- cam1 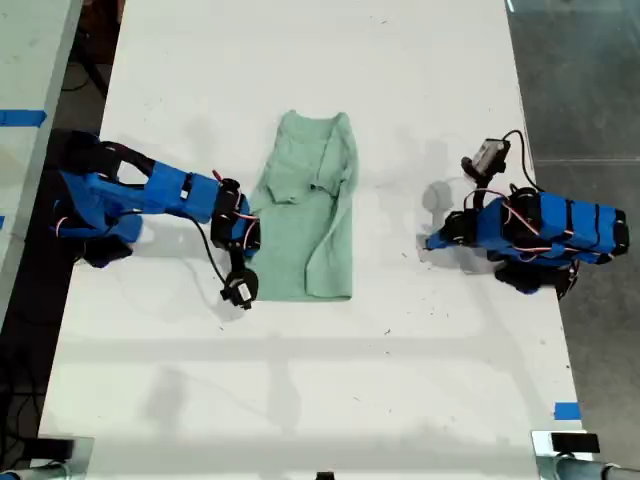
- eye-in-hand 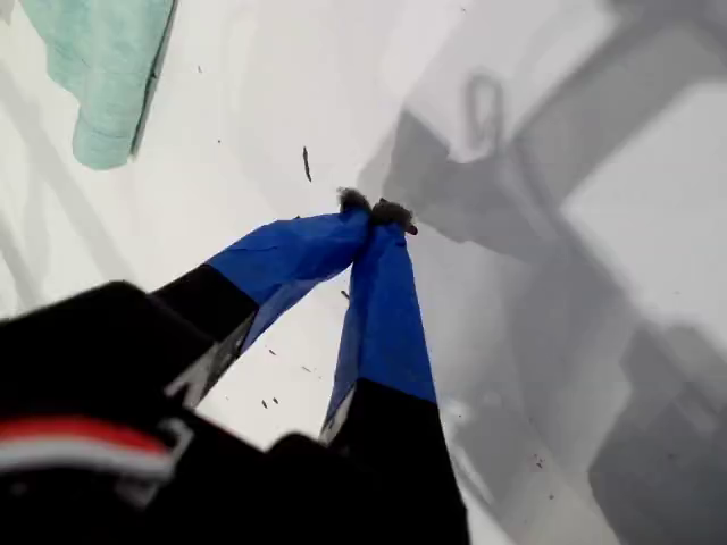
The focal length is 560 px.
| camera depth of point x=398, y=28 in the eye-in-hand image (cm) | 14 |
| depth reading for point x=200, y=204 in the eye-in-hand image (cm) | 23 |
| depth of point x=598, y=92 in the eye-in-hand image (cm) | 12 |
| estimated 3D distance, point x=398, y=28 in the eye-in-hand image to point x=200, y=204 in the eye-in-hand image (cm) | 12 |
